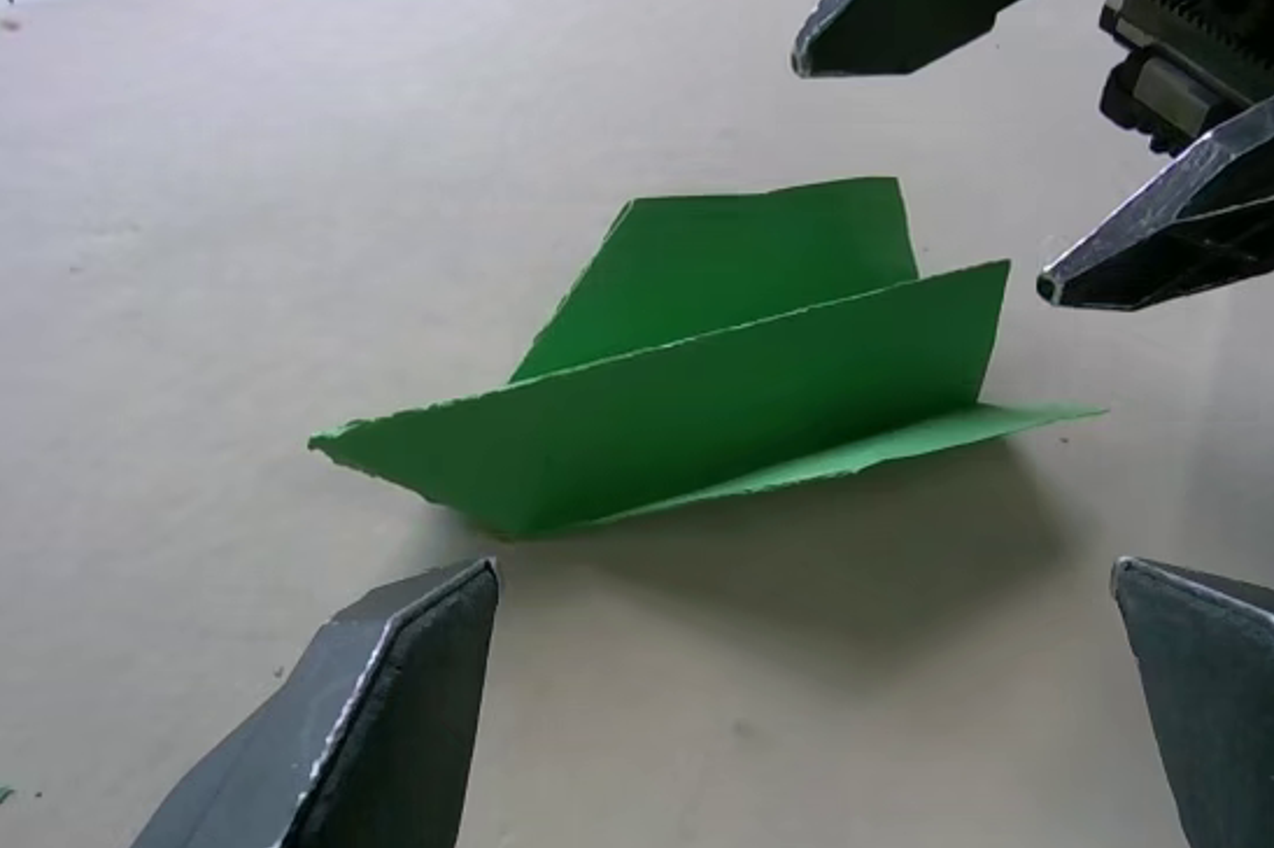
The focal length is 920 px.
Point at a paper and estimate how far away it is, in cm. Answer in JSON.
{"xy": [746, 345], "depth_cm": 15.8}
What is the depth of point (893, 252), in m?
0.20
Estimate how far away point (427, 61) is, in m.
0.23
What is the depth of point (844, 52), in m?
0.18
